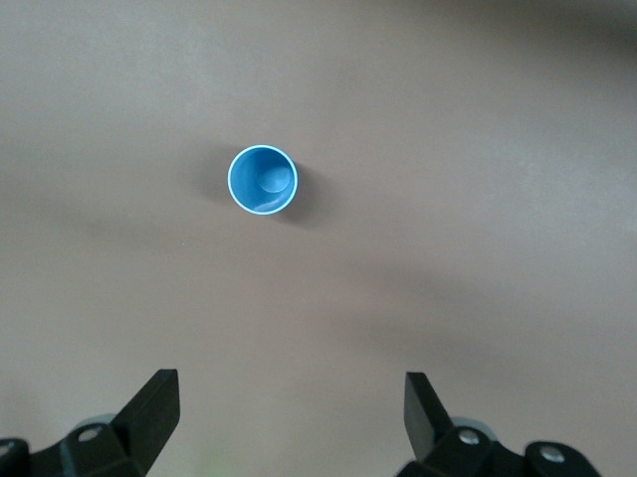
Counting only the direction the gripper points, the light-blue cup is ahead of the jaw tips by 15.2 inches.
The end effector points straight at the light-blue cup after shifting 2.6 inches left and 4.3 inches up.
